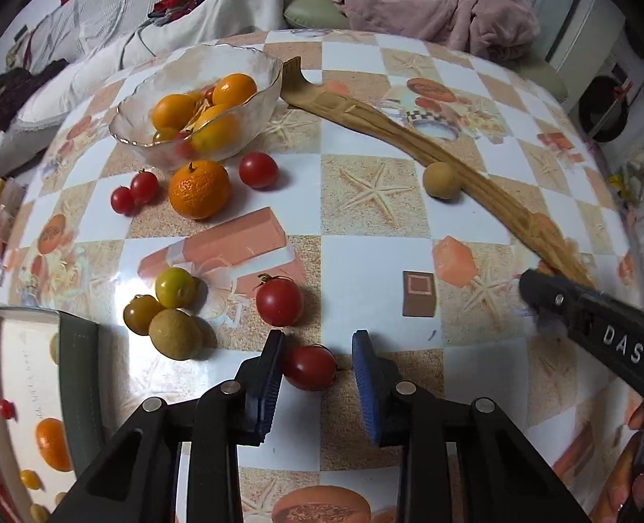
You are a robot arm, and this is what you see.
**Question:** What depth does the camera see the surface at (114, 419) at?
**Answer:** approximately 4.0in

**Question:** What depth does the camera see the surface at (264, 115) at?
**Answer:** approximately 5.9in

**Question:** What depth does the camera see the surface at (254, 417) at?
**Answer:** approximately 2.6in

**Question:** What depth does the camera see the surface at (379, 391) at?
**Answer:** approximately 2.9in

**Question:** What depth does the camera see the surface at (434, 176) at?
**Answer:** approximately 5.7in

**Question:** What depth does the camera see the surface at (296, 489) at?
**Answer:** approximately 3.9in

